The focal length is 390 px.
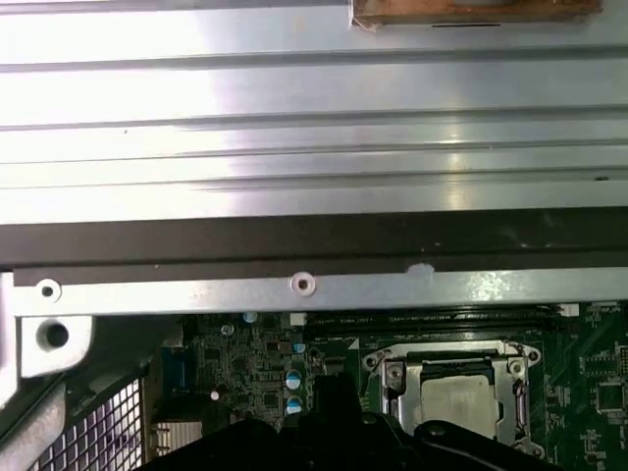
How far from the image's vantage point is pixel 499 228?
7.4 cm

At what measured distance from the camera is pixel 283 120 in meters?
0.251

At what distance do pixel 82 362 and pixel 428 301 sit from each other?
71 millimetres

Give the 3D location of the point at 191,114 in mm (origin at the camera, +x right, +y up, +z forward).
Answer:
(-77, 81, 250)

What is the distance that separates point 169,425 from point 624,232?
0.200m

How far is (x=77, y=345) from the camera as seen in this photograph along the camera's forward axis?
7.8 cm

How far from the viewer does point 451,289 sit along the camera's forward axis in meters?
0.075

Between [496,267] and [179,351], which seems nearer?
[496,267]

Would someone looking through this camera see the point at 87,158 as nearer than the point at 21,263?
No

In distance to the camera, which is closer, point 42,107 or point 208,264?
point 208,264

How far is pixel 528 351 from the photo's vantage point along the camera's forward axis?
222 millimetres

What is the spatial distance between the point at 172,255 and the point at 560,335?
23.3 cm

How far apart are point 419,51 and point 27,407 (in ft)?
0.866

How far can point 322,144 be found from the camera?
25.5 cm

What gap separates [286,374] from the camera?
8.73 inches

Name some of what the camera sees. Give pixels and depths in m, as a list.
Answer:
- silvery cpu cover (393,378): 0.216 m

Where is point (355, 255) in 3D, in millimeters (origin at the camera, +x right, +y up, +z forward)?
(8, -3, 75)

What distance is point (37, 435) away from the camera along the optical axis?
0.090 m
